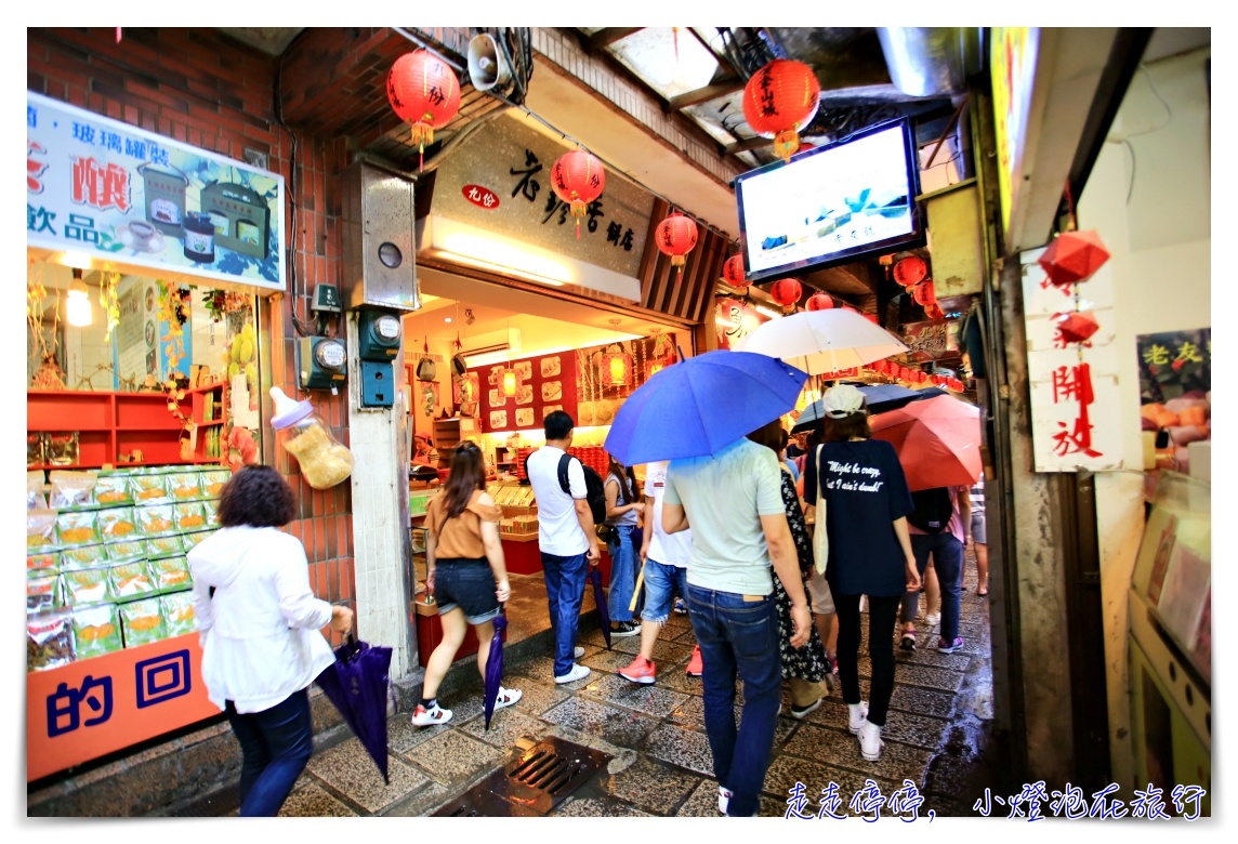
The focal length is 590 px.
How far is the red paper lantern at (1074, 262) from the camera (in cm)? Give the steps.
Edges: (1046, 274), (1101, 239)
True size: about 27.2 cm
Apparent size = sqrt((1101 - 1046)^2 + (274 - 239)^2) = 65 px
Distance = focal length * true size / apparent size = 590 * 27.2 / 65 = 246.9 cm
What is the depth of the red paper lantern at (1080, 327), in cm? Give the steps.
Edges: (1056, 327), (1099, 327)
True size: about 20.8 cm
Apparent size = 1099 - 1056 = 43 px
Distance = focal length * true size / apparent size = 590 * 20.8 / 43 = 285.4 cm
